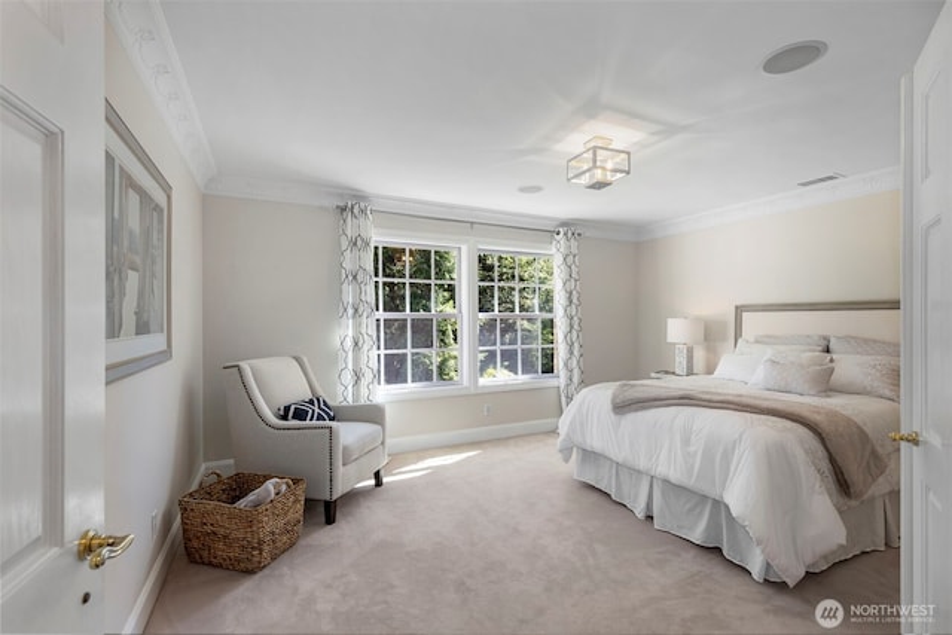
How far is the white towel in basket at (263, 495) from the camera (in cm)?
247.9
